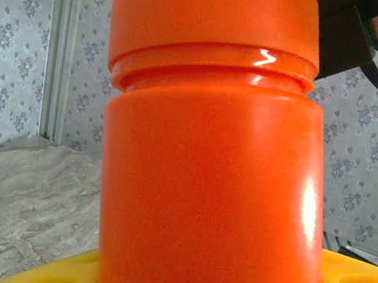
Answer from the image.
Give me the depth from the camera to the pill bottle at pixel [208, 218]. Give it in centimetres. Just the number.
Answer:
5.0
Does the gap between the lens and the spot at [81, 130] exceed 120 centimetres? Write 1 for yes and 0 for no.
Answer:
0
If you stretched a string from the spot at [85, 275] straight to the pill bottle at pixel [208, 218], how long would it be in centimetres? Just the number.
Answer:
3.6
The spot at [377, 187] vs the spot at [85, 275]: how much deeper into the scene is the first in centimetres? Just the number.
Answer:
57.0
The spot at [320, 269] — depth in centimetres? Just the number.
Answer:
6.1
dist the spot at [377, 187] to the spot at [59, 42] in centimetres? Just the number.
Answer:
79.9
